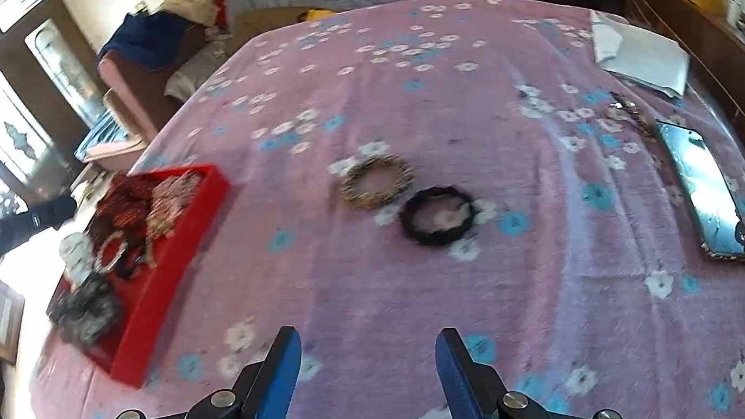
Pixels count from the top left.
Compared with the right side of the image, does the left side show more or less of the red tray at 123,352? Answer: more
Of right or left, which half of the picture lacks the part of the red tray at 123,352? Answer: right
